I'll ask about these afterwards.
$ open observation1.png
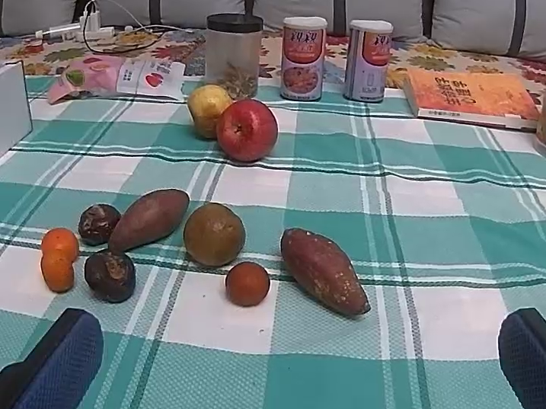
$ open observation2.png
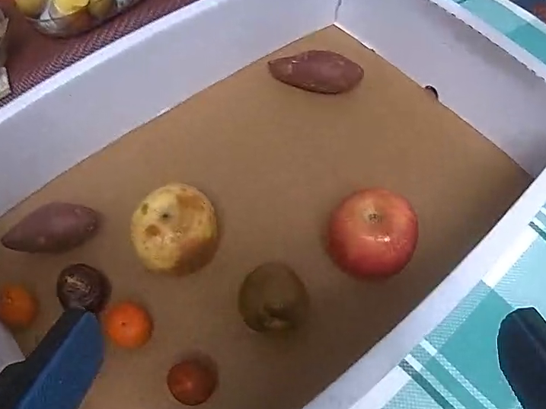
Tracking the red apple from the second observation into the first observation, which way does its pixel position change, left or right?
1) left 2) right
1) left
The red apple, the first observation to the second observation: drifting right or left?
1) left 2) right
2) right
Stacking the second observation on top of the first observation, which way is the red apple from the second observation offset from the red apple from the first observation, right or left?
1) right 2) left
1) right
